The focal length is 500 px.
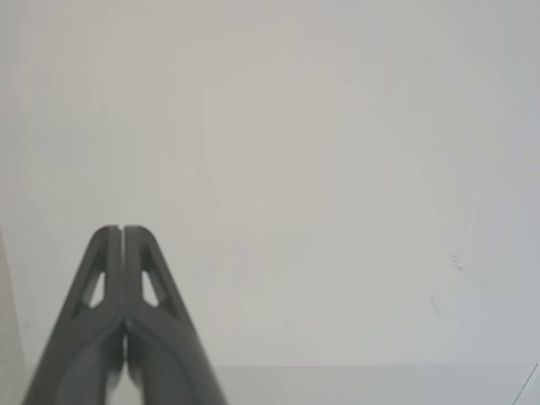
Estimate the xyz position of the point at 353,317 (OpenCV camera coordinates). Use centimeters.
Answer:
(11.8, 17.0, 79.2)

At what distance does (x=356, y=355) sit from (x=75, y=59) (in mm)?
609

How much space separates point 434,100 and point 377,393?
1.629 ft

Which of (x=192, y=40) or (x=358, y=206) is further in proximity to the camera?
(x=358, y=206)

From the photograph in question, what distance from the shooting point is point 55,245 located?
661 millimetres

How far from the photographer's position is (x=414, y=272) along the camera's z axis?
2.494 ft

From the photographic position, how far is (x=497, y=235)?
0.744m

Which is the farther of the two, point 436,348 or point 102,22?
point 436,348

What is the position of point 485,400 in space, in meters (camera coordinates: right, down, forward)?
(0.346, 0.327, 0.930)

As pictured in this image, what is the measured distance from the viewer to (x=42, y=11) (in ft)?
1.687

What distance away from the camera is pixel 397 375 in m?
0.867

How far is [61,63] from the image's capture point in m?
0.545

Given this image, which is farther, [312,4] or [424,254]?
[424,254]

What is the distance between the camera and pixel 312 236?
707 millimetres

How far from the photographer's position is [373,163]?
2.185ft

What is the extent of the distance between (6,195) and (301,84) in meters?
0.405

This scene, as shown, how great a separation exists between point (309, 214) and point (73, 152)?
0.319 metres

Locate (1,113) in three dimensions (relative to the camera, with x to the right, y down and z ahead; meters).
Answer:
(-0.328, -0.112, 0.557)

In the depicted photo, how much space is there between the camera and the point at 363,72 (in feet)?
1.986

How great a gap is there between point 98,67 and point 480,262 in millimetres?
572

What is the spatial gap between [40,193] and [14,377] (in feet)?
0.862
